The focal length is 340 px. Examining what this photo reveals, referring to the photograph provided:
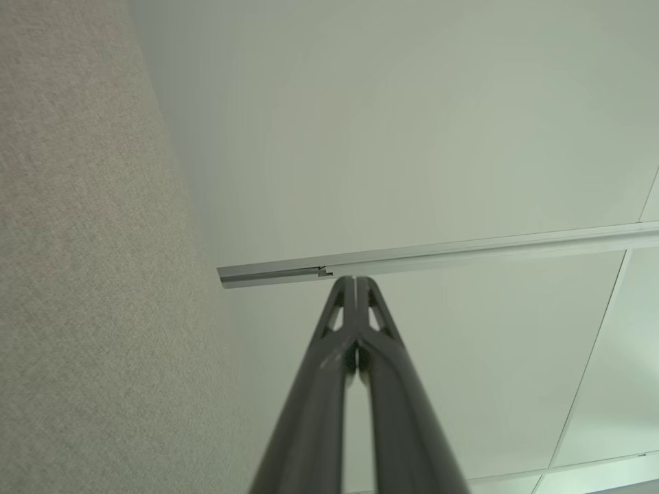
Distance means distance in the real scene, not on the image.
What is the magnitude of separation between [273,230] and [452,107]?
434 millimetres

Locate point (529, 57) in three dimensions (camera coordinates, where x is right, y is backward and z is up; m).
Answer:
(0.363, -0.579, 0.347)

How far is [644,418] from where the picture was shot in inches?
44.37

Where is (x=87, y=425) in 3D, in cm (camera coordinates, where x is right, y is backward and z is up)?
(-13.8, -19.5, -10.2)

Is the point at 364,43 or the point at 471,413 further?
the point at 471,413

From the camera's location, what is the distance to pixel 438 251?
2.535ft

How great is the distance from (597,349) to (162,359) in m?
1.192

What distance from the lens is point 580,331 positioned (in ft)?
2.970

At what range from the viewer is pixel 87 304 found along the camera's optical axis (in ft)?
0.691

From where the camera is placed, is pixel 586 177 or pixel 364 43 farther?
pixel 586 177

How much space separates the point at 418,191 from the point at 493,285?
34.0cm

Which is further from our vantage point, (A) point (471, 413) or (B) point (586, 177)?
(A) point (471, 413)

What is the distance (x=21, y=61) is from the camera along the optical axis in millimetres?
188

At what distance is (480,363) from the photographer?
953mm

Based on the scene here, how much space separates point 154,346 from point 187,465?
0.114 m

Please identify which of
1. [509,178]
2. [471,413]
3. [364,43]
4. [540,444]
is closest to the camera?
[364,43]

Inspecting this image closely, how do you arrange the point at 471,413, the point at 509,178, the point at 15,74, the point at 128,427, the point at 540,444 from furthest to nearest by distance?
the point at 540,444
the point at 471,413
the point at 509,178
the point at 128,427
the point at 15,74

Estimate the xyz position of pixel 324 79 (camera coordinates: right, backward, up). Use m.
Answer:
(-0.007, -0.598, 0.293)

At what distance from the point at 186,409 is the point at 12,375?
0.560ft

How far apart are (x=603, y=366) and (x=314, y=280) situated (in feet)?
3.255

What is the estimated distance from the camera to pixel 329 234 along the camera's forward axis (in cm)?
74.2

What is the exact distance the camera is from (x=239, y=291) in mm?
812

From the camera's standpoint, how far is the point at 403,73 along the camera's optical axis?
593mm
